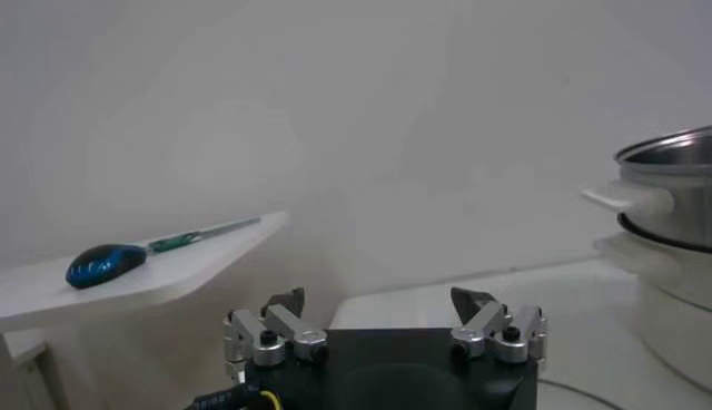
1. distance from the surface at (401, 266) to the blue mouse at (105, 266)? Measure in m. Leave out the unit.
0.476
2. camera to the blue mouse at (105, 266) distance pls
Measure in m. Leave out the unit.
0.395
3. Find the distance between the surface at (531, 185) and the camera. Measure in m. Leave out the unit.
0.651
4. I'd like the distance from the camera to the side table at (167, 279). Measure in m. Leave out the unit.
0.348
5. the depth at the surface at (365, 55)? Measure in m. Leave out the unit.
0.625
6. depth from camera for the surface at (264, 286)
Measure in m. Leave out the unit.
0.742
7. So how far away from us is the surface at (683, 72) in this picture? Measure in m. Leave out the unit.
0.590
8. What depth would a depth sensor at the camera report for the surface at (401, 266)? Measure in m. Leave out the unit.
0.705
